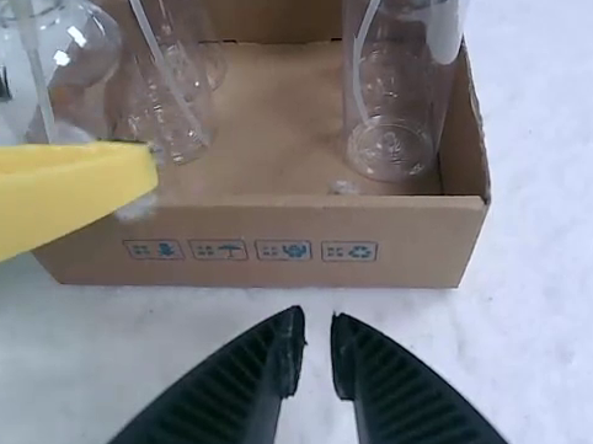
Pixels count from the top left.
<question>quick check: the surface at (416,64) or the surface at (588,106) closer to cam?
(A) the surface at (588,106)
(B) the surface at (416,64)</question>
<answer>(B) the surface at (416,64)</answer>
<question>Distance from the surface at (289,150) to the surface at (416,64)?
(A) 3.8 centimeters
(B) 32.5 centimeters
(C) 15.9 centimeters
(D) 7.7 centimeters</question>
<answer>(D) 7.7 centimeters</answer>
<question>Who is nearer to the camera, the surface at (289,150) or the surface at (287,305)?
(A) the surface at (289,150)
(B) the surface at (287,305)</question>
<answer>(B) the surface at (287,305)</answer>
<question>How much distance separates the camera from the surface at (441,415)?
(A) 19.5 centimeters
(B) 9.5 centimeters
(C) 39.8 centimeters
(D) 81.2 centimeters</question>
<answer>(B) 9.5 centimeters</answer>
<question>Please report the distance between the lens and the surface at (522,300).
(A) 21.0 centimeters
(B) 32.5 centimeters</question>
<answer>(A) 21.0 centimeters</answer>
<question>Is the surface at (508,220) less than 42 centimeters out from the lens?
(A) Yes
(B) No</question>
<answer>(A) Yes</answer>
